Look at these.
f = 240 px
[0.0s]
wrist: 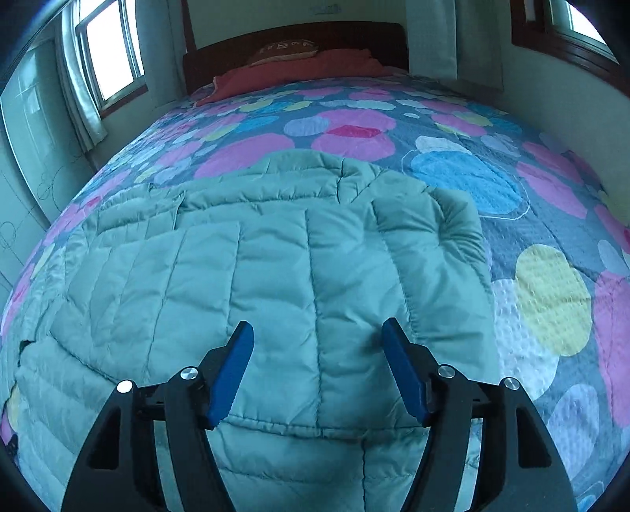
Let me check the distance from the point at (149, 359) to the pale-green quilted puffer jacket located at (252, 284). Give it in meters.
About 0.091 meters.

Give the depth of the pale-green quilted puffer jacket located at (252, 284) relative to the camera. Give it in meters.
About 0.157 meters.

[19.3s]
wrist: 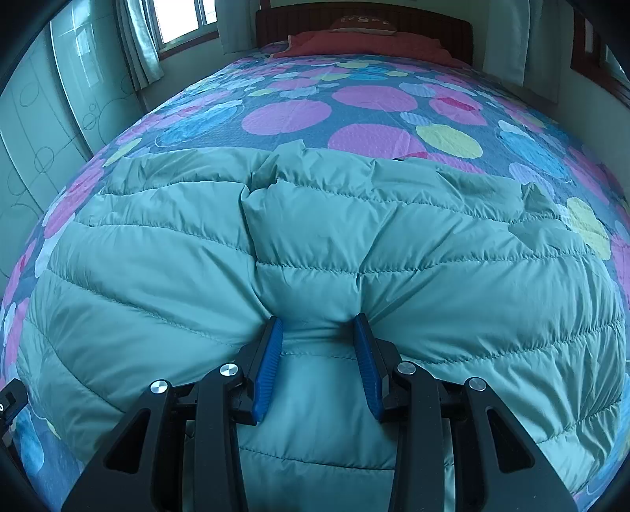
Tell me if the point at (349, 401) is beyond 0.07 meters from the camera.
Yep.

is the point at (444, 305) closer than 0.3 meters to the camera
Yep.

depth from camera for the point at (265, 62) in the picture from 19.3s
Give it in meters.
About 0.805 meters.

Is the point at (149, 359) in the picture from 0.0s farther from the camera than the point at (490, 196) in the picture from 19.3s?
Nope.

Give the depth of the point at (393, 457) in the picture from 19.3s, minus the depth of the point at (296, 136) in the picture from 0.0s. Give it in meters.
-0.270 meters.

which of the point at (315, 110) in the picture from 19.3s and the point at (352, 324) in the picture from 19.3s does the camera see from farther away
The point at (315, 110) in the picture from 19.3s.

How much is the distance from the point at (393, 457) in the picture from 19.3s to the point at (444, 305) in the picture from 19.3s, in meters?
About 0.076 meters.

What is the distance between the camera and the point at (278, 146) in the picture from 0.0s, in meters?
About 0.329 meters.

